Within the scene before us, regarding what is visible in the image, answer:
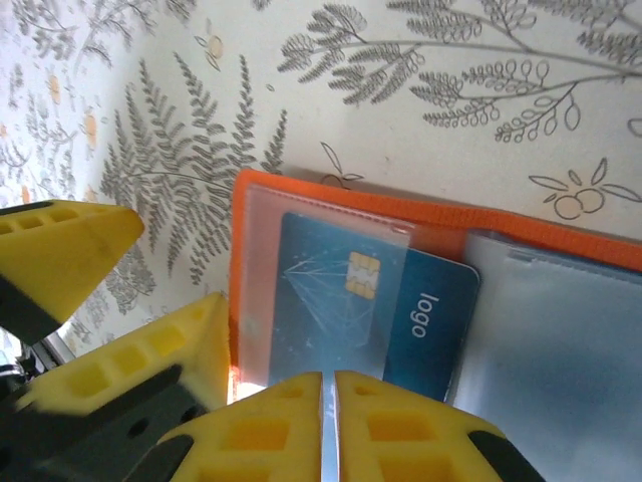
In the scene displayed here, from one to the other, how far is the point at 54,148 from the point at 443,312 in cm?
29.2

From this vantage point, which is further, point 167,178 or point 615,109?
point 167,178

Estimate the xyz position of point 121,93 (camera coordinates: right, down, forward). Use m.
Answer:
(-0.102, -0.074, 0.196)

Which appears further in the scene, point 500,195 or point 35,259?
point 35,259

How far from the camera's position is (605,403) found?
0.260 feet

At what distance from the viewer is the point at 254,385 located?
146 mm

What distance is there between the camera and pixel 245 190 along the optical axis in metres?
0.133

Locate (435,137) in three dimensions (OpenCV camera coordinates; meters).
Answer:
(0.028, -0.026, 0.097)

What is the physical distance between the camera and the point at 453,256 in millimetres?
94

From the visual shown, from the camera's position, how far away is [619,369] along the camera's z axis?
0.252 ft

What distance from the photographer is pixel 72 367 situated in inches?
4.32

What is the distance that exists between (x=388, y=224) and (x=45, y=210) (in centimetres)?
15.6

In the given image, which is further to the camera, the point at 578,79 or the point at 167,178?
the point at 167,178

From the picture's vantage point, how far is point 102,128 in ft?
0.710

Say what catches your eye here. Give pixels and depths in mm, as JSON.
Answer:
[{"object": "card holder", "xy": [262, 186], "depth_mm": 127}]

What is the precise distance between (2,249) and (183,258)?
0.068m

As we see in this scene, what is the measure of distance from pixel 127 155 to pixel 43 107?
128 millimetres

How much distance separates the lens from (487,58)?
8.7cm
